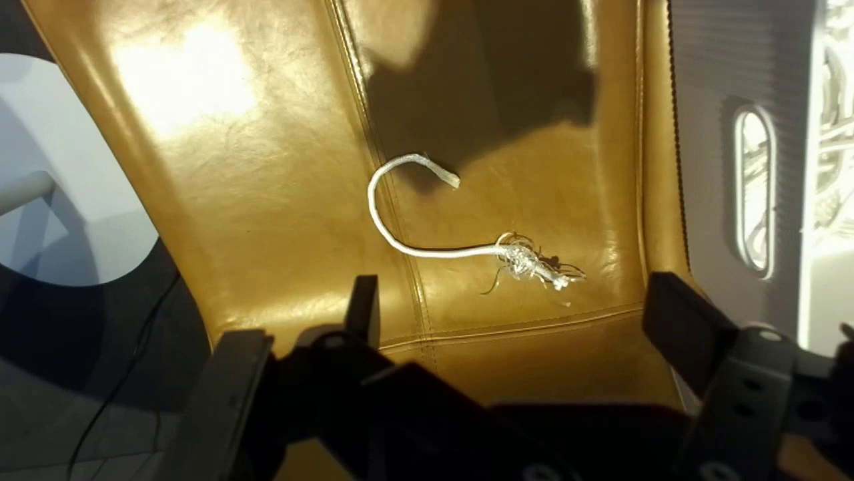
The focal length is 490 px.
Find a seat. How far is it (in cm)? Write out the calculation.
Position in the image: (256, 99)
Edge pixels: (143, 204), (679, 204)
Size in pixels = 679 − 143 = 536 px
Actual size ≈ 46.3 cm
Distance = focal length × actual size ÷ size in pixels = 490 × 46.3 ÷ 536 = 42.3 cm
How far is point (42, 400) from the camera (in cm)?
149.6
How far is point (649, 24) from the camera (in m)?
0.360
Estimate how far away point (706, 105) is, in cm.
32.5
